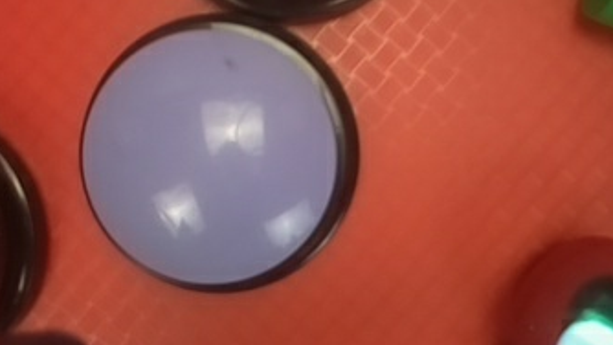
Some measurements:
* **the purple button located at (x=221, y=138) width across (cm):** 7.7
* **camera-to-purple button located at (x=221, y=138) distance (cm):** 16.3
